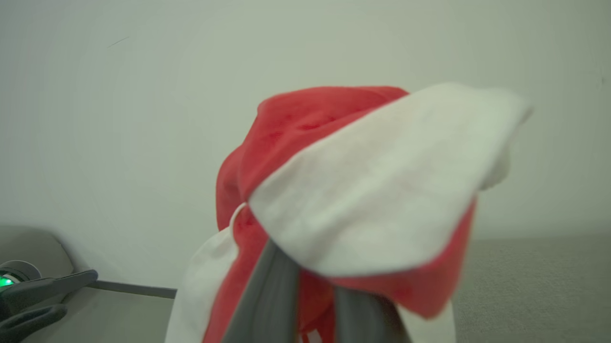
What distance is the spot at (x=401, y=54) from the camera at? A rough figure will do. -> Its depth is about 42 cm.
In this photo, does the spot at (x=225, y=78) lie less than 21 cm from the point the shot was taken from? Write 1 for yes and 0 for no. -> 0
depth from camera for the spot at (x=519, y=44)
A rough figure will do. -> Roughly 37 cm from the viewpoint.
